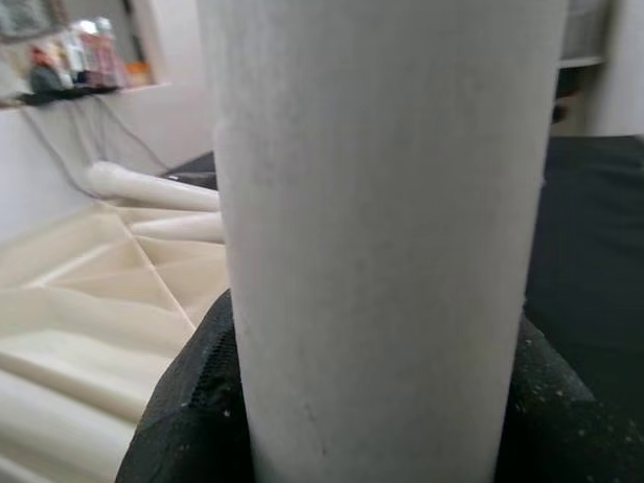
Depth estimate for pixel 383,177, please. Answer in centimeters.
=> about 5.1 centimeters
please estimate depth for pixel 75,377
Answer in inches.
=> about 11.0 inches
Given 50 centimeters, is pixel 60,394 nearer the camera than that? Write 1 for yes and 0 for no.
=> 1
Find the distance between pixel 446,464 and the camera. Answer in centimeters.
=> about 5.6 centimeters
